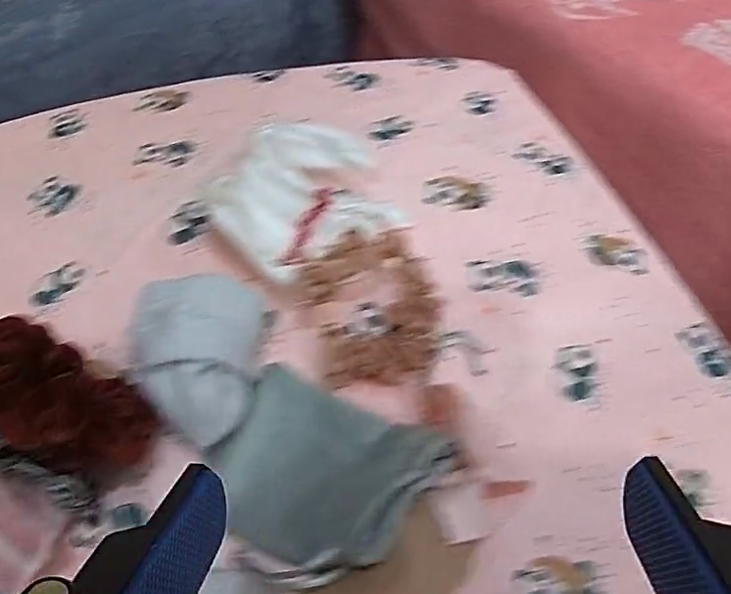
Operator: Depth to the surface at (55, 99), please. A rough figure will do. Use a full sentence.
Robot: The z-distance from the camera to the surface at (55, 99) is 49cm.
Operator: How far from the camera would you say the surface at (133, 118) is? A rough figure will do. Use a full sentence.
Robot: The surface at (133, 118) lies at roughly 38cm from the camera.
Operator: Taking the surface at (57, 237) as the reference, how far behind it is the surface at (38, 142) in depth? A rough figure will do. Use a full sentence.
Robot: How much farther the surface at (38, 142) is than the surface at (57, 237) from the camera: 5cm.
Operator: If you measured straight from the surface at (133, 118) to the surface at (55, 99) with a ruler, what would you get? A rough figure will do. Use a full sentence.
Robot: The distance separating the surface at (133, 118) and the surface at (55, 99) is roughly 18cm.
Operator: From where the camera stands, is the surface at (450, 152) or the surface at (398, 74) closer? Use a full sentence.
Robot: Between the surface at (450, 152) and the surface at (398, 74), the one that comes first in depth is the surface at (450, 152).
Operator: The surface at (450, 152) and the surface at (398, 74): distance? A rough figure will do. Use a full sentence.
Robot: Measured point to point, the surface at (450, 152) and the surface at (398, 74) are 10cm apart.
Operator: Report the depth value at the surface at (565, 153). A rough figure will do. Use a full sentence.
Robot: From where the picture was taken, the surface at (565, 153) is about 39cm away.
